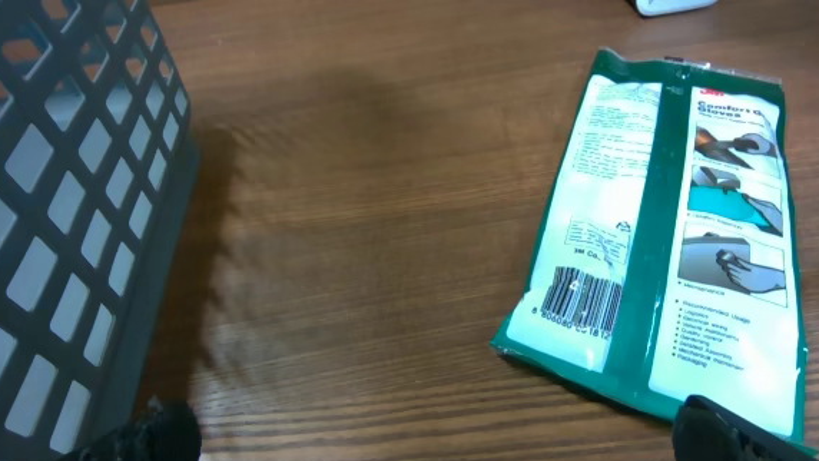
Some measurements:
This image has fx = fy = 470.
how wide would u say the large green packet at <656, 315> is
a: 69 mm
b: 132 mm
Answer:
b
